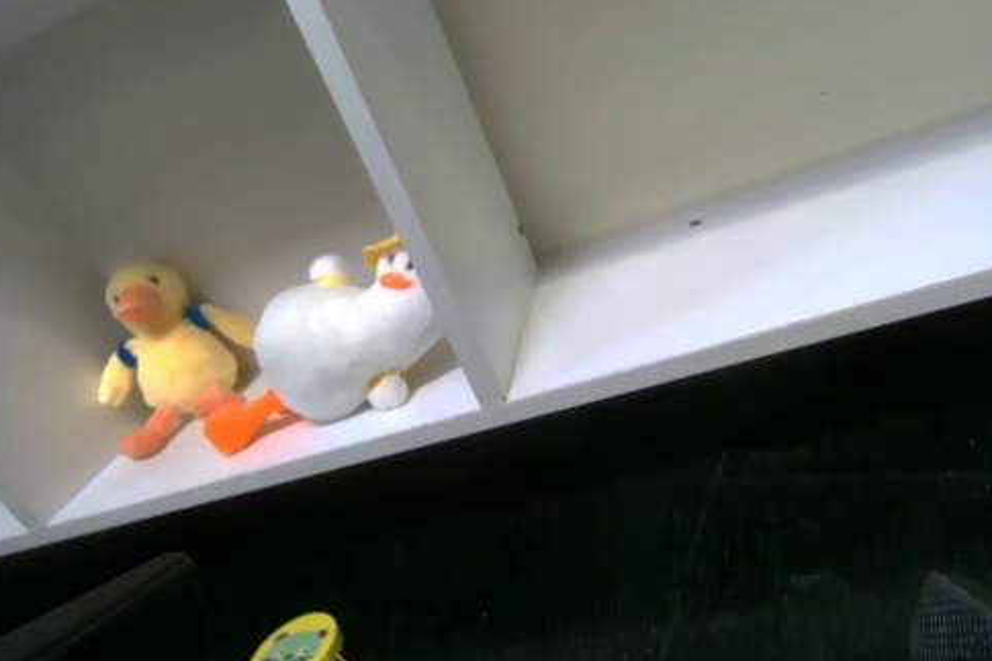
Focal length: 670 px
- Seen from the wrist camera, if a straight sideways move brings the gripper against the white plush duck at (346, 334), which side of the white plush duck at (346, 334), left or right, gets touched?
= right
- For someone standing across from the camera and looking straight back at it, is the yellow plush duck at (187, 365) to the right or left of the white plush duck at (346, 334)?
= right
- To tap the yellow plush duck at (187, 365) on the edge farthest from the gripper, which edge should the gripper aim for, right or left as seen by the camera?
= left
